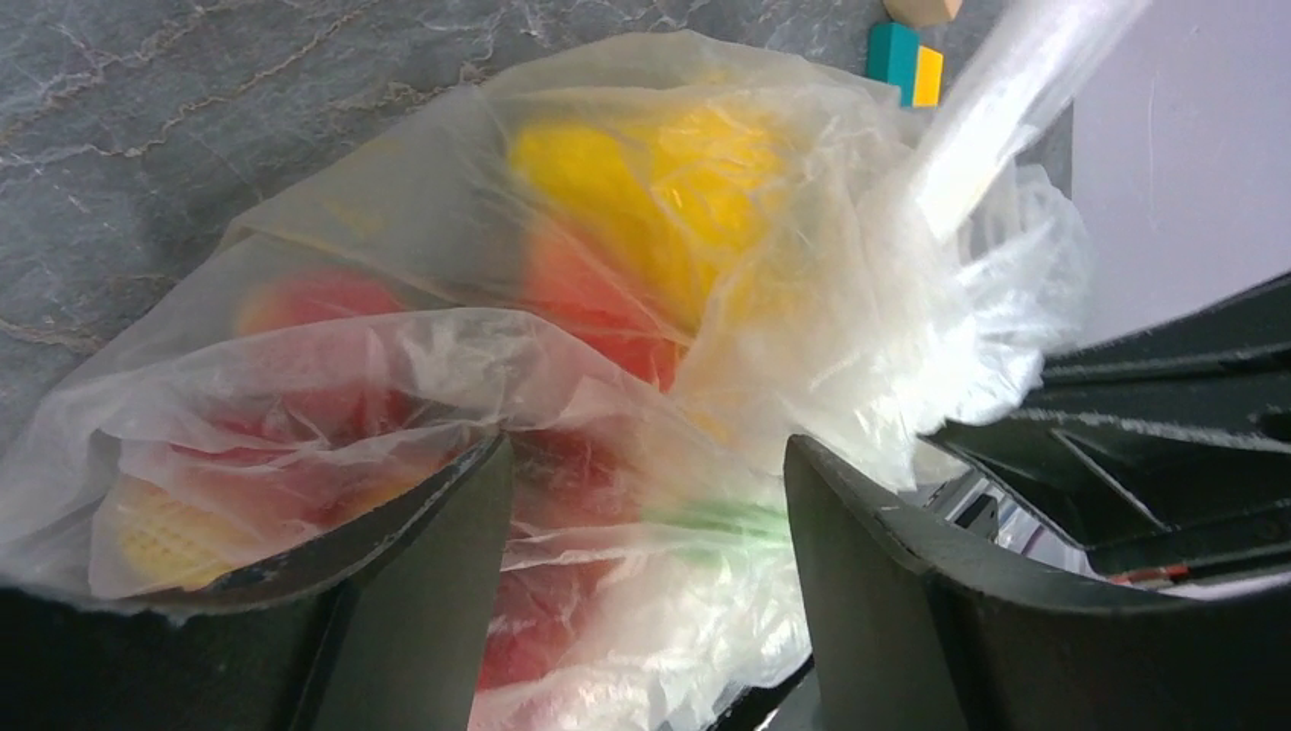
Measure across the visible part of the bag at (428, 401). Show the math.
Physical span ≈ 24.1 cm
Endpoints: (22, 436), (1048, 350)
Span in the image = sqrt((1048 - 22)^2 + (436 - 350)^2) = 1030 px
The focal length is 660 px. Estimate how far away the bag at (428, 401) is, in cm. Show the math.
Distance = focal length * physical span / span in the image = 660 * 24.1 / 1030 = 15.4 cm
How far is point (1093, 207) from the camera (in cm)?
54.3
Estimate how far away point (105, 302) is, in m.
0.16
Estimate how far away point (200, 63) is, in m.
0.16
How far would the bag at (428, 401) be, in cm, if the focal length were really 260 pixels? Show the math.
Distance = focal length * physical span / span in the image = 260 * 24.1 / 1030 = 6.1 cm
